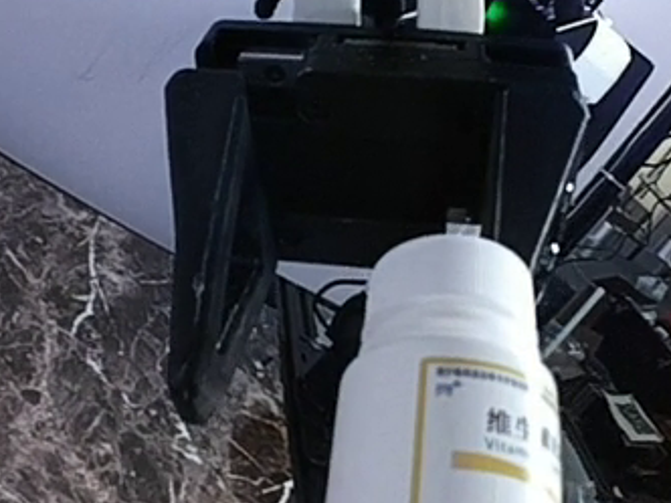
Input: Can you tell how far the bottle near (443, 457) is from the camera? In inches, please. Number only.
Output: 3.3
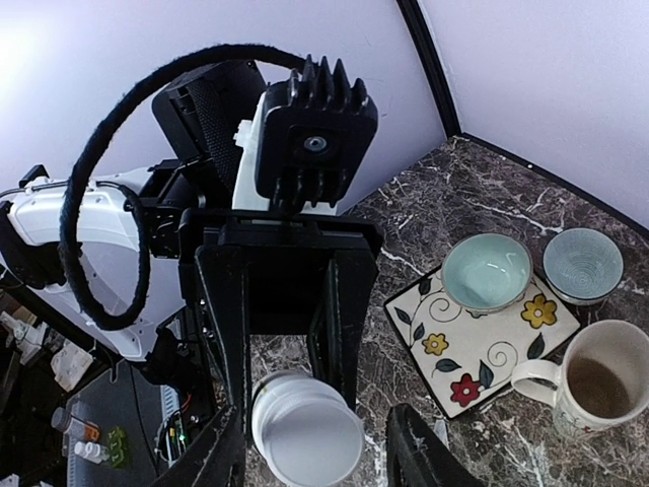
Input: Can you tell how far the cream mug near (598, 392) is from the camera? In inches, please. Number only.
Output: 10.9
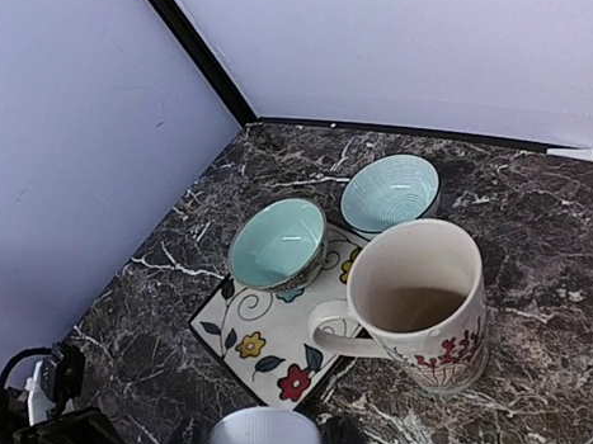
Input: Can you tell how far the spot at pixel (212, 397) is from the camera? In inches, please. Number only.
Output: 17.9
